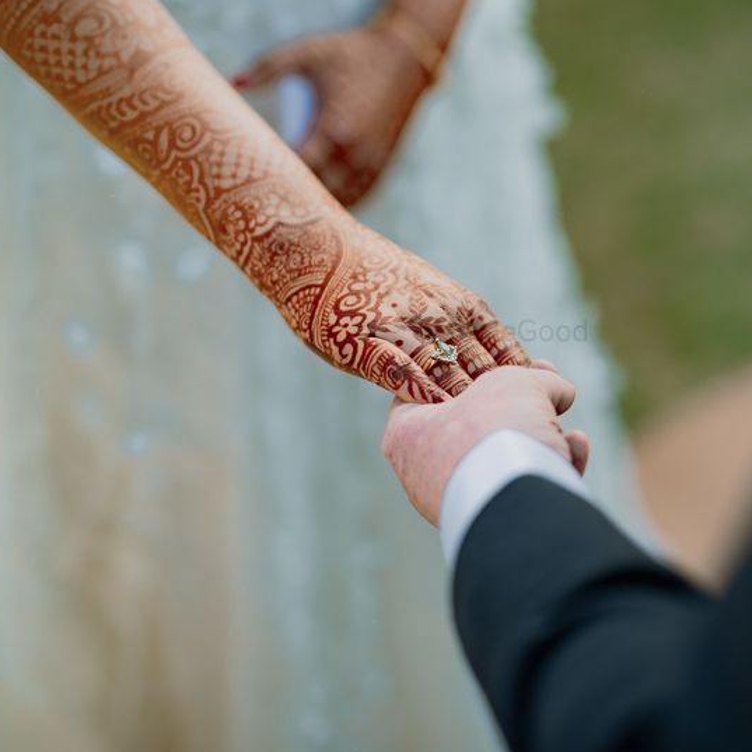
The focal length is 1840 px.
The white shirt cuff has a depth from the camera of 900 mm.
